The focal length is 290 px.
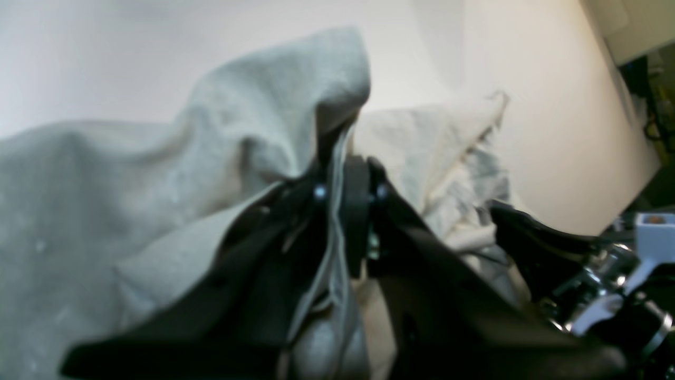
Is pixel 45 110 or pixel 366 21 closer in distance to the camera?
pixel 45 110

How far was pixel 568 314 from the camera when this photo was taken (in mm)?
232

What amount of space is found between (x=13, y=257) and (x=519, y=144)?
0.453 meters

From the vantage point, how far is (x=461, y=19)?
35.7 cm

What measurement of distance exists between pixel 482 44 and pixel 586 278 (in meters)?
0.302

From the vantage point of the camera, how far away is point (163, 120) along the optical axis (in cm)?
15.0

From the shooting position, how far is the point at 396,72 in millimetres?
266

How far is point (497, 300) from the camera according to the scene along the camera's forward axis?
0.060 m

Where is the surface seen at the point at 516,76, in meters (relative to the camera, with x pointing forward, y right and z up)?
(0.410, 0.249, 0.167)

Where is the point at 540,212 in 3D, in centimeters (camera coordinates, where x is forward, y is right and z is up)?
(36.6, 25.3, -2.5)

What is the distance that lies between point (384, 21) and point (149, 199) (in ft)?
0.838

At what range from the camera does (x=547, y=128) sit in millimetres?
433

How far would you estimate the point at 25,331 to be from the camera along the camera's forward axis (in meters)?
0.110

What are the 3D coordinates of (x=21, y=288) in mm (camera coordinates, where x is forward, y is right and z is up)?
(108, -124, -37)

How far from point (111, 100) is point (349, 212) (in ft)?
0.453

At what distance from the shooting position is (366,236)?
0.326 feet

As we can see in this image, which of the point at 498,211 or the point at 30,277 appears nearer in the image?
the point at 30,277

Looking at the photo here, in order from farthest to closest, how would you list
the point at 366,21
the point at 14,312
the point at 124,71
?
the point at 366,21, the point at 124,71, the point at 14,312

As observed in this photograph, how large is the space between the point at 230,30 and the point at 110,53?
0.070m

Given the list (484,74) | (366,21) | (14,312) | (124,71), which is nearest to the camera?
(14,312)

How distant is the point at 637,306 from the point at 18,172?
369 millimetres

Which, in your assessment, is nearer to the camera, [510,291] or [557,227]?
[510,291]

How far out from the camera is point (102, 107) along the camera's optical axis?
5.50 inches
